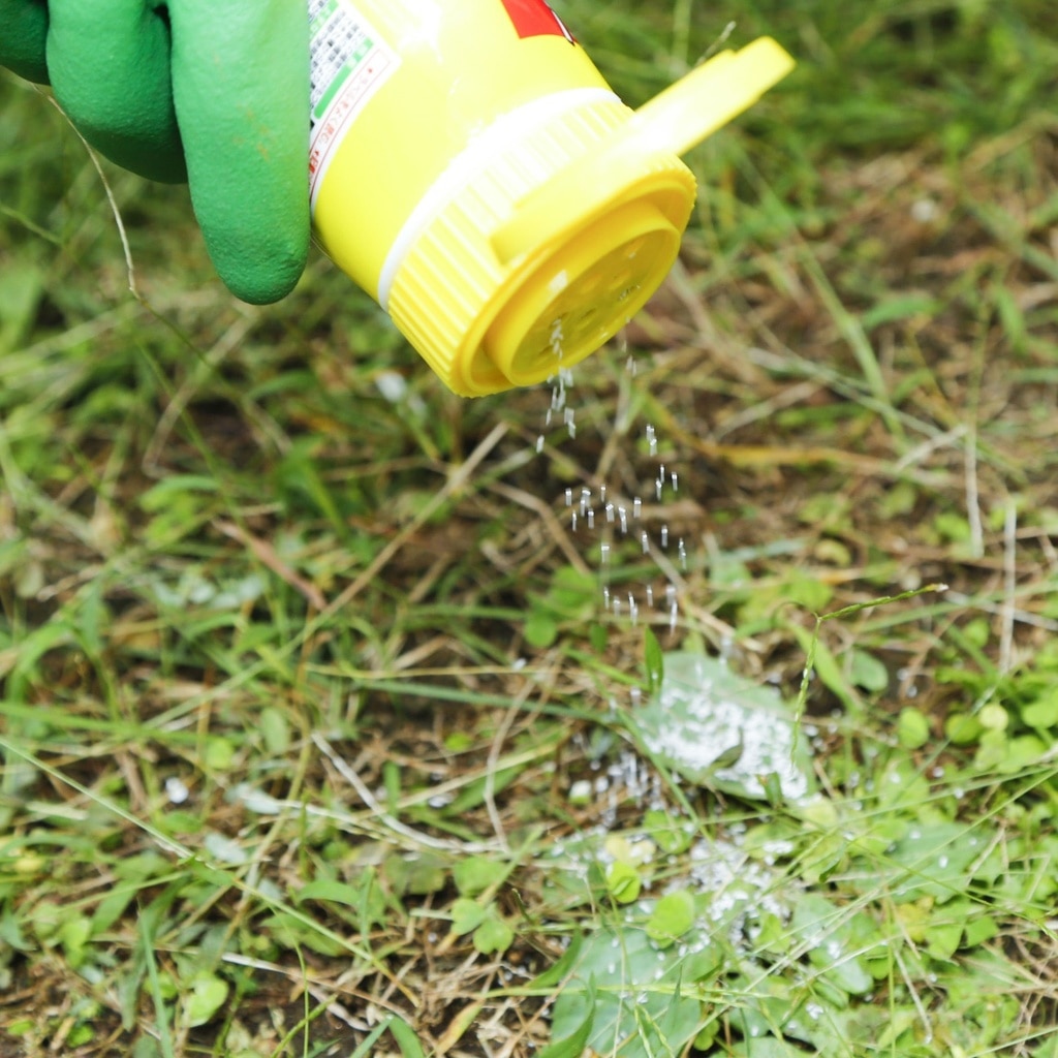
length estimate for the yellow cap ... 10.8cm
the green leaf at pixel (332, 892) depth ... 47.2cm
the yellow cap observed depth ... 39.2cm
